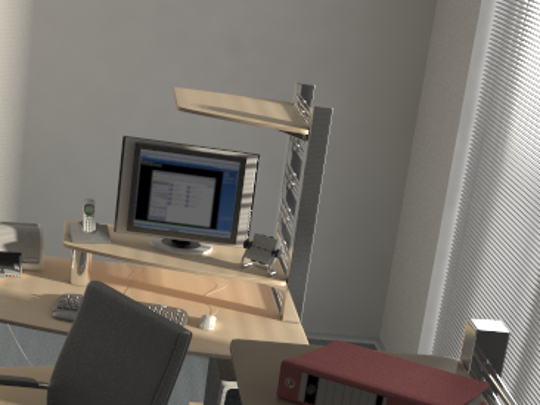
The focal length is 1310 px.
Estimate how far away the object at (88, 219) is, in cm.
504.3
